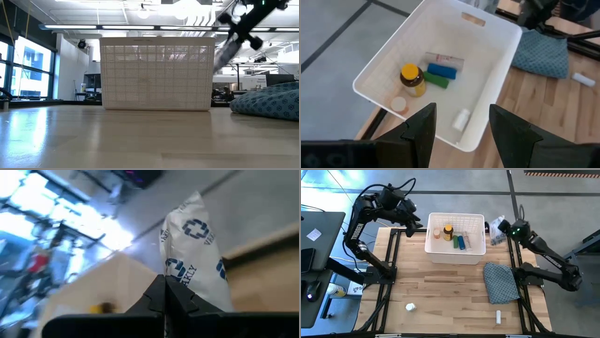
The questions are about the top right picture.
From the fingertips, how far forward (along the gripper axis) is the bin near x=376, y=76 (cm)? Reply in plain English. That'd be 27.1 centimetres.
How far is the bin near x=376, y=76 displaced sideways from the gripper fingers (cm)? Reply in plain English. My estimate is 20.4 centimetres to the left.
